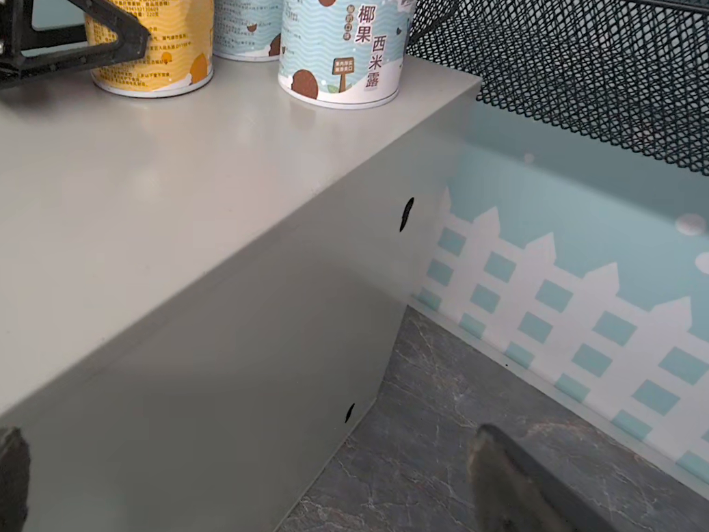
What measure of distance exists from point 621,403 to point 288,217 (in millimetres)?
558

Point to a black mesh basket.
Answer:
(668,18)

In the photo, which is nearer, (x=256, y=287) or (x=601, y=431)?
(x=256, y=287)

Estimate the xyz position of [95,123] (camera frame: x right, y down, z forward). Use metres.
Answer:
(-0.130, -0.067, 0.204)

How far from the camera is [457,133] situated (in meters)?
0.326

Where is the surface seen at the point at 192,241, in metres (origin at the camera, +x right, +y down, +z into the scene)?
(-0.059, -0.008, 0.160)

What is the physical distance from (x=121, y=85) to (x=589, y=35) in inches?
10.78

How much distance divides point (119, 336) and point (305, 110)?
0.163 m

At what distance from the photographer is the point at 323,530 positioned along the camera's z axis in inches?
17.64

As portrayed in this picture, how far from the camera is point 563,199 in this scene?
1.771ft

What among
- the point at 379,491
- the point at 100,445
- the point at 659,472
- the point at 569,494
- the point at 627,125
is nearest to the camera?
the point at 569,494

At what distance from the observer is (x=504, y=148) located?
1.783 ft

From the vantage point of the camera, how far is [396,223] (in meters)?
0.305

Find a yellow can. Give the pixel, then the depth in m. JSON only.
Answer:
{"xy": [145, 18], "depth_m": 0.204}

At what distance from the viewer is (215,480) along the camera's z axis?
24.9cm

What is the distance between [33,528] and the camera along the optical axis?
0.441 feet

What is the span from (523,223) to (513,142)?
0.089 metres

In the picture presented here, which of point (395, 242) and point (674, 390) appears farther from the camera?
point (674, 390)

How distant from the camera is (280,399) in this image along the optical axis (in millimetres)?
275
